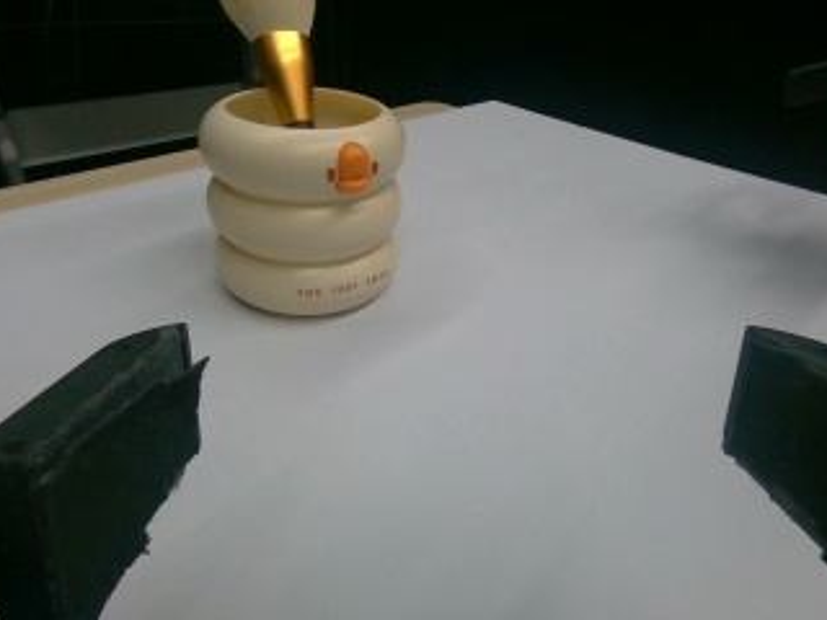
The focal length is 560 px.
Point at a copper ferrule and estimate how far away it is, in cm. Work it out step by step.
Position in the image: (282, 45)
Opposite edges: (263, 80), (310, 77)
Span in the image = √((310 - 263)² + (80 - 77)²) = 47 px
Physical span ≈ 2.4 cm
Distance = focal length · physical span / span in the image = 560 · 2.4 / 47 = 28.6 cm
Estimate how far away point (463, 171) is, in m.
0.507
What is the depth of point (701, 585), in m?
0.197
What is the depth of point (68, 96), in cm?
161.1
